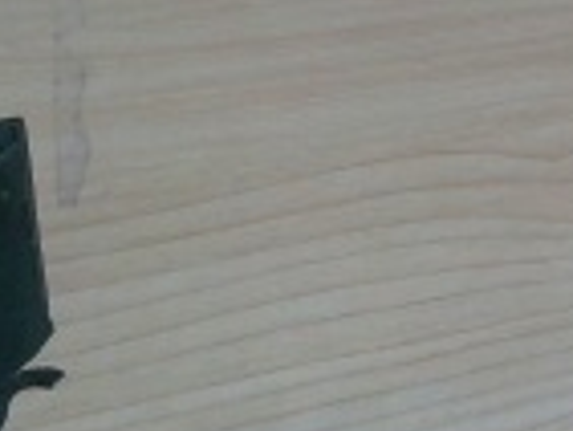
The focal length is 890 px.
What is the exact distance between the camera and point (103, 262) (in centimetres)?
20.5

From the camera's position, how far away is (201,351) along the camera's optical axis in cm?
18.1

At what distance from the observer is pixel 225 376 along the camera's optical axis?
0.175 m

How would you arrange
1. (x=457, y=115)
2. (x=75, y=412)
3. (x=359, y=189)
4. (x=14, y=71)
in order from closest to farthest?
(x=75, y=412) → (x=359, y=189) → (x=457, y=115) → (x=14, y=71)

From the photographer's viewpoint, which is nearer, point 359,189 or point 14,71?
point 359,189

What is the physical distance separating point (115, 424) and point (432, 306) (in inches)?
2.57

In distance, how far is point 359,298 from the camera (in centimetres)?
18.8

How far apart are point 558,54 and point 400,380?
5.34 inches

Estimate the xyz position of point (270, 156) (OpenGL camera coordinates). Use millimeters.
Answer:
(-4, 16, -231)

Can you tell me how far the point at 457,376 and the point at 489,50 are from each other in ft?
0.426

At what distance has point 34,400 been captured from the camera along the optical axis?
0.576ft

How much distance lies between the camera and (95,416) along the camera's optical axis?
0.171 meters

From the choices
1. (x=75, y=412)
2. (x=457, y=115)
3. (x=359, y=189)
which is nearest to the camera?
(x=75, y=412)

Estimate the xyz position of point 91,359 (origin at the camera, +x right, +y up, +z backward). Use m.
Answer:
(-0.037, -0.028, -0.182)

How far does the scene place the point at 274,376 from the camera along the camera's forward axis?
0.174 m

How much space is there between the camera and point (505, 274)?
0.619 ft

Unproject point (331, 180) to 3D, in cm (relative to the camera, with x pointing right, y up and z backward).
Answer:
(1.2, 0.9, -22.0)

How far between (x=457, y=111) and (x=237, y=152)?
0.202ft

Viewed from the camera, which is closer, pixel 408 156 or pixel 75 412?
pixel 75 412

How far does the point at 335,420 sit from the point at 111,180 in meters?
0.095

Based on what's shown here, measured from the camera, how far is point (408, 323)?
18.1cm

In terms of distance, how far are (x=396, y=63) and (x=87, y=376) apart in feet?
0.442
